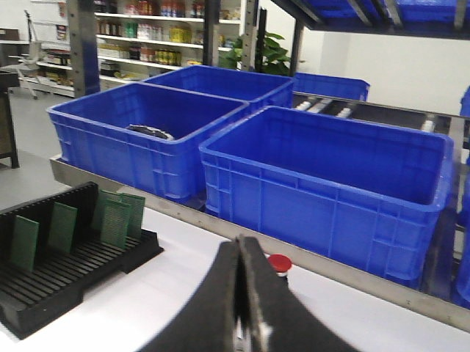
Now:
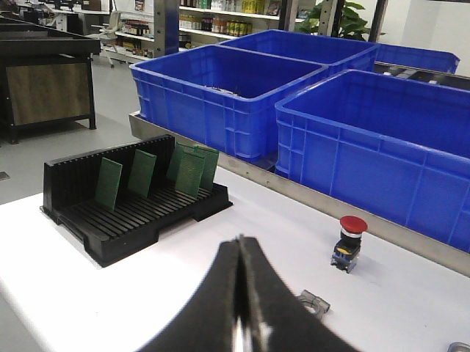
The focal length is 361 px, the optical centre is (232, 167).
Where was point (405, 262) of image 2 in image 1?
[329, 291]
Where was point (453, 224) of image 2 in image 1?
[367, 251]
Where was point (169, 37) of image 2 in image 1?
[89, 76]
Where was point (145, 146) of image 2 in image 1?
[65, 197]
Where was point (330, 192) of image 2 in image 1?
[259, 228]
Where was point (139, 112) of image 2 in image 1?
[60, 156]
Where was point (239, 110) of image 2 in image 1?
[165, 152]
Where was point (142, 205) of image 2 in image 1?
[63, 264]
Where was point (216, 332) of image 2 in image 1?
on the gripper
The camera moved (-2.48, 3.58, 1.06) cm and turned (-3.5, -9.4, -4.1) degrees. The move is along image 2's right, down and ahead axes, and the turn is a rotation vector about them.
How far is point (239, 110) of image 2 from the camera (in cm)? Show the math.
Match in image 1: (165, 152)
Lens distortion: small
With the camera's turn undone = (165, 152) rotated by (3.5, 9.4, 4.1) degrees = (227, 128)
Parallax in y = 128 - 110 = 18 px
Pixels from centre = 128 - 167 = -39 px
Depth = (focal length · move down - pixels from centre · move ahead) / parallax = (361 · 3.58 - (-39) · 1.06) / 18 = (1292.38 - (-41.34)) / 18 = 1333.72 / 18 = 74.1 cm
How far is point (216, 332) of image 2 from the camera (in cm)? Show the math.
Match in image 1: it moves with the camera, so can't triangulate
Estimated depth ≈ 6.7 cm
